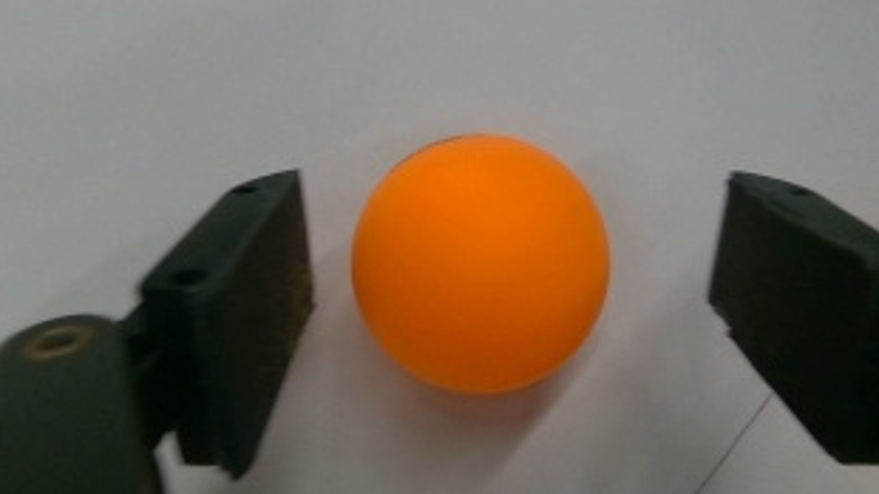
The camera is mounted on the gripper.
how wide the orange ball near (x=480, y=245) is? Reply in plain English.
A gripper closing on the orange ball near (x=480, y=245) needs an opening of about 3.7cm.

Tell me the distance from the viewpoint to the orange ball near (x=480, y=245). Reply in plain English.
The z-distance from the camera to the orange ball near (x=480, y=245) is 8.1cm.

